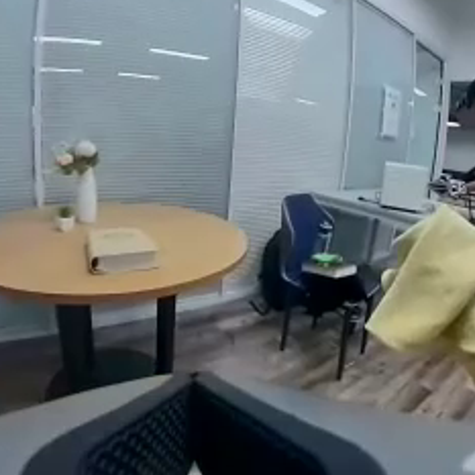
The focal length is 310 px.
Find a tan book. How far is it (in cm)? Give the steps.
Position in the image: (117, 249)
Edge pixels: (88, 250), (155, 250)
Size in the image = 155 - 88 = 67 px
True size ≈ 15.7 cm
Distance from the camera = focal length * true size / size in the image = 310 * 15.7 / 67 = 72.6 cm
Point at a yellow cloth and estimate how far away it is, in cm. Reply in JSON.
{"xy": [431, 300], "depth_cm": 17.6}
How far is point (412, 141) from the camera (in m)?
2.879
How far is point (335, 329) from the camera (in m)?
1.791
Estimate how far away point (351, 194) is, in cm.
209.6
